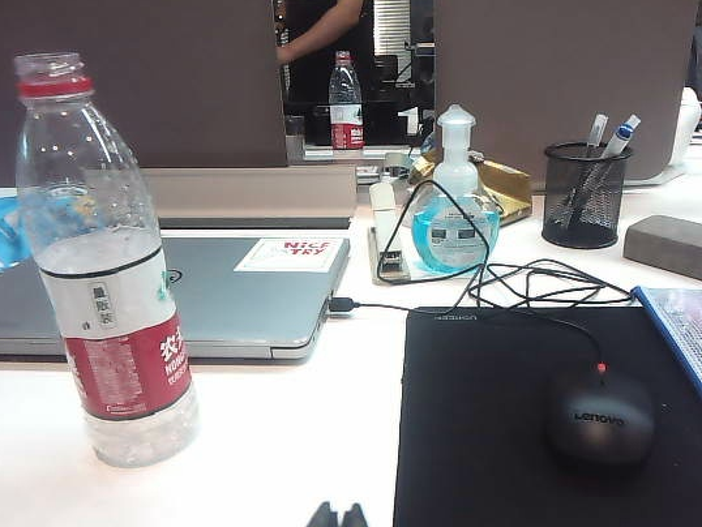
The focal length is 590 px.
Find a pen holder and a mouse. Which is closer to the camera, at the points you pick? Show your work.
Pen holder: at (582, 200), depth ≈ 63.5 cm
Mouse: at (600, 410), depth ≈ 34.0 cm
Depths: 34.0 < 63.5
Closer to the camera: mouse
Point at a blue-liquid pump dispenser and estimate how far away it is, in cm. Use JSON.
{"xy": [449, 245], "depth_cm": 57.8}
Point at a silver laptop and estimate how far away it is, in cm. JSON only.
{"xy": [252, 295], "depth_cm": 51.3}
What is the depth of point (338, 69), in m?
0.76
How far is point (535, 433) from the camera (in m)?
0.37
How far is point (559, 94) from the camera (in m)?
0.76
